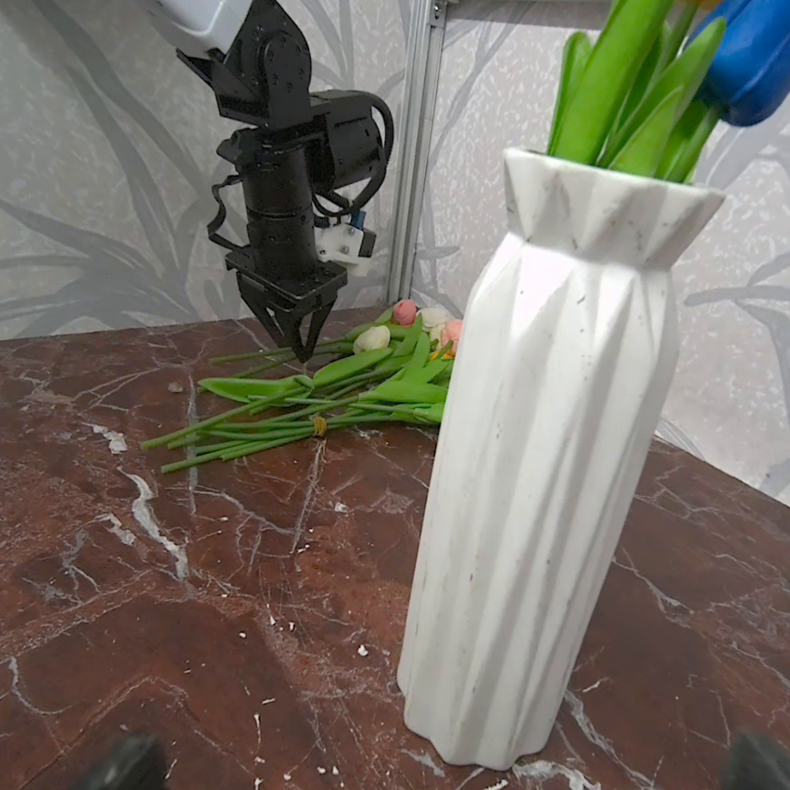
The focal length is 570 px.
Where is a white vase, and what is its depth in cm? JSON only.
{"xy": [568, 356], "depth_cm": 18.0}
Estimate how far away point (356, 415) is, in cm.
51.4
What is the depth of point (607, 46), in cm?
16.1
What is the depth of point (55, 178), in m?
0.601
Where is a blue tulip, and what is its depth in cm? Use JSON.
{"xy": [776, 11], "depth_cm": 16.1}
